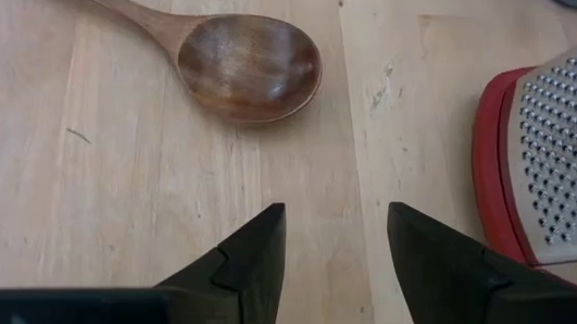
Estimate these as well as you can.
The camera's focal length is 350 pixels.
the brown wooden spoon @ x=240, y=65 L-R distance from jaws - left 39 mm
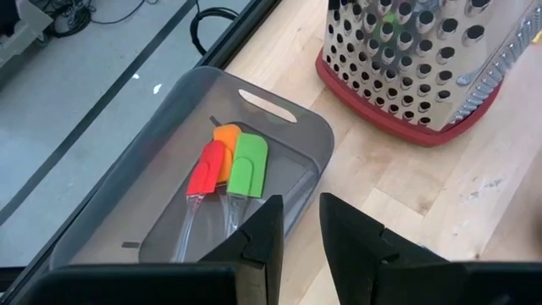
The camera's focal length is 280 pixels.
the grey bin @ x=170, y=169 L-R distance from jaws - left 118 mm
